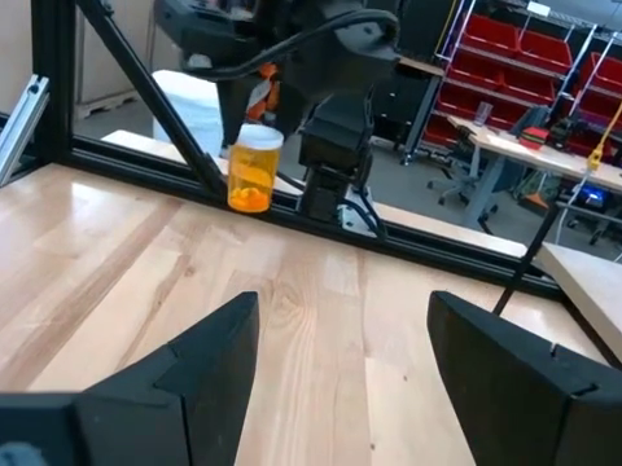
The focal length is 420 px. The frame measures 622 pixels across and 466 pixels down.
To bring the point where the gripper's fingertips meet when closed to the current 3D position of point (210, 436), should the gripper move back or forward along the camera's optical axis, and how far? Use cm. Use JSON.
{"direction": "back", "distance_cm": 4.1}

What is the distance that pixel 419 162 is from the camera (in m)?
4.065

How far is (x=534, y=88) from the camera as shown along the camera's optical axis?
3.884 meters

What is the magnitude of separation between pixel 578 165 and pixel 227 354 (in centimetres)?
269.9

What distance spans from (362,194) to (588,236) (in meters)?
3.748

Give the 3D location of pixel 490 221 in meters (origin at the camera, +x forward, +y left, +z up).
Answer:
(3.315, -1.402, 0.086)

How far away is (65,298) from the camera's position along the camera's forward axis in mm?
343

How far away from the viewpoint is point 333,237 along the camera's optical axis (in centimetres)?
56.6

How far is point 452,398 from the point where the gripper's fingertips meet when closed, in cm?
3.3

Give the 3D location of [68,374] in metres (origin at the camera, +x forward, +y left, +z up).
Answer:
(0.283, 0.167, -0.097)

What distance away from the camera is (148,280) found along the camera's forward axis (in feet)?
1.287

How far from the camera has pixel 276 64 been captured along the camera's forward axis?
29.9 centimetres

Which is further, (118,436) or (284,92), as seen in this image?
(284,92)

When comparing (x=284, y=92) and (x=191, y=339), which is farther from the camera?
(x=284, y=92)

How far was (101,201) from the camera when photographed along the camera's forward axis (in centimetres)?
49.4

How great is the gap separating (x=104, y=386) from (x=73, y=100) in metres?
0.567

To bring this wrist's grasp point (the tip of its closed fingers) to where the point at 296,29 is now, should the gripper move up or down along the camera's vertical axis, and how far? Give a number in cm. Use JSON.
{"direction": "up", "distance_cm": 15.7}

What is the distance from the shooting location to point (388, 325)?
0.434m

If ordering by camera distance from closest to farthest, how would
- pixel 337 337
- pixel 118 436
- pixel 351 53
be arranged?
pixel 118 436, pixel 351 53, pixel 337 337

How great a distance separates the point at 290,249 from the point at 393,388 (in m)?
0.216

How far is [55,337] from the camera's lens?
0.307 m

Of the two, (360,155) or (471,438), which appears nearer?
(471,438)

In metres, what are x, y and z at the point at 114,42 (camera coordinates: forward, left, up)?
(0.471, 0.223, 0.217)

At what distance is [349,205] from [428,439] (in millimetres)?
326

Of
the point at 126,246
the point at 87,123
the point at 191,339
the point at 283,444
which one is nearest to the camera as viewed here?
the point at 191,339

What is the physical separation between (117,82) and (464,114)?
284.8 cm

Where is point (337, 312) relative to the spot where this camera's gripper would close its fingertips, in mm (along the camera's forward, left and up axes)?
(321, -18, -62)
